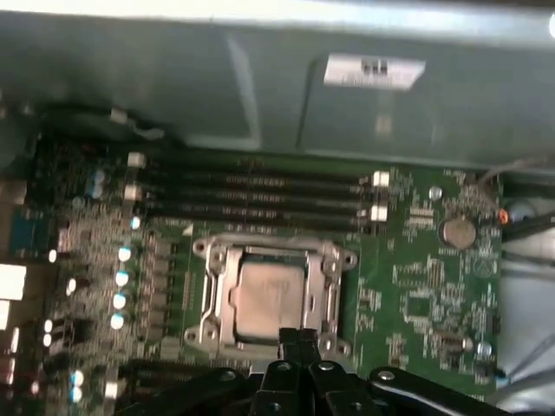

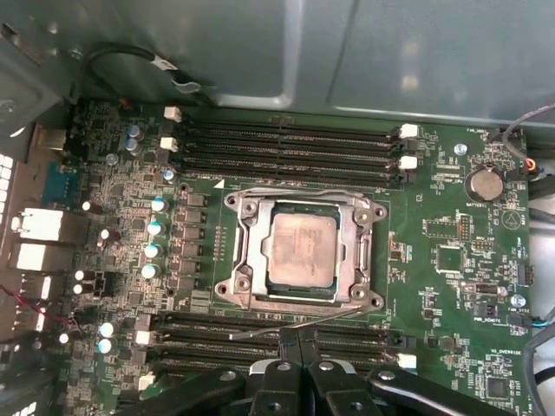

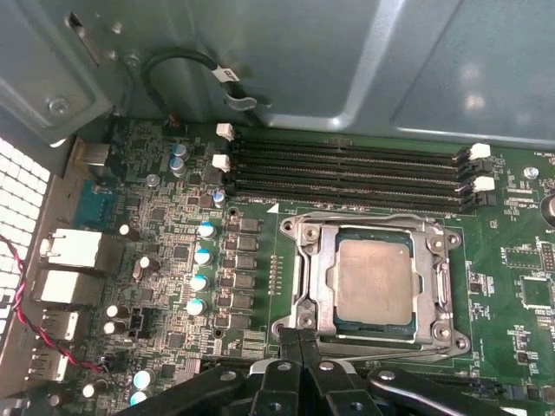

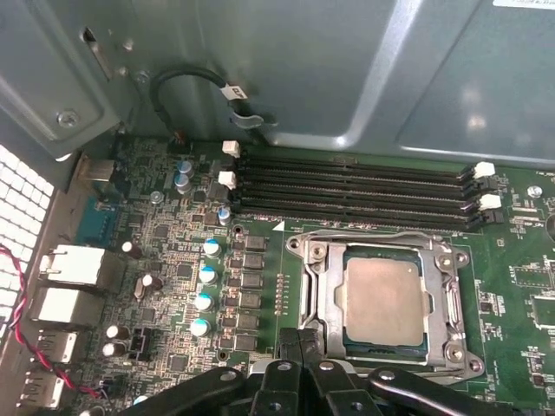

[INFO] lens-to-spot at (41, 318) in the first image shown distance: 21 cm
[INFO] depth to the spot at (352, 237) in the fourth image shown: 19 cm
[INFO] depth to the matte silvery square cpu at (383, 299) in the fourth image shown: 17 cm
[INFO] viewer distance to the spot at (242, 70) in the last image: 17 cm
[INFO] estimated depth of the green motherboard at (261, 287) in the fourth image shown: 18 cm
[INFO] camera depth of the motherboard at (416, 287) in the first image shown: 21 cm
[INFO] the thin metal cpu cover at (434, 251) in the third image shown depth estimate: 19 cm
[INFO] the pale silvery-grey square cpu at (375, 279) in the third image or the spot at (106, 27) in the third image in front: The spot at (106, 27) in the third image
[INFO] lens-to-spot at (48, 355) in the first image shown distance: 21 cm
